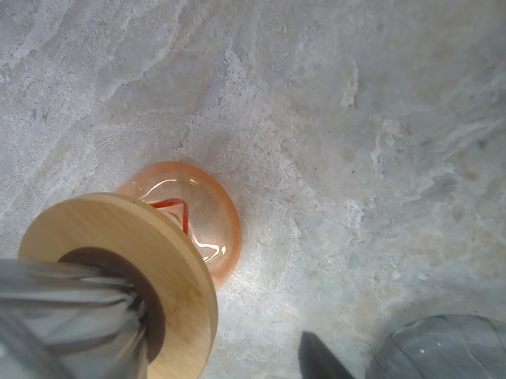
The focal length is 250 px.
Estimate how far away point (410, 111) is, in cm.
14.9
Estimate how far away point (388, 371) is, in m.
0.162
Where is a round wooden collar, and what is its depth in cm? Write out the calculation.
Pixel: (103, 229)
Edges: (62, 202), (207, 361)
Span in the image = sqrt((207 - 62)^2 + (361 - 202)^2) = 215 px
Real span: about 8.9 cm
Depth = focal length * real span / span in the image = 250 * 8.9 / 215 = 10.3 cm
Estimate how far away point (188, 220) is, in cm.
19.8
